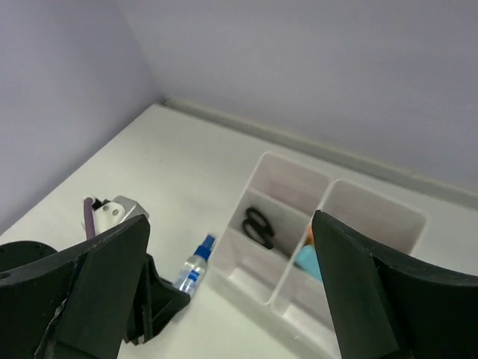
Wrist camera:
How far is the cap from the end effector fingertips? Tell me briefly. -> The Euclidean distance from the gripper fingertips to the cap is 0.31 m.
